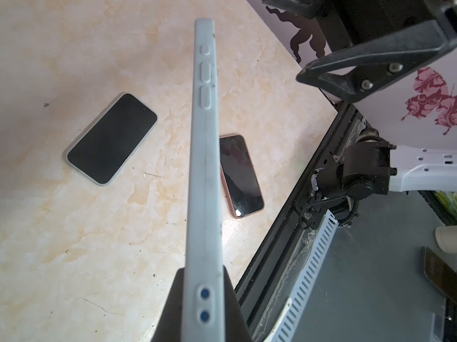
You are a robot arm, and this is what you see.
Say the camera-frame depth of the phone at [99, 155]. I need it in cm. 33.5
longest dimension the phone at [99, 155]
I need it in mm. 147
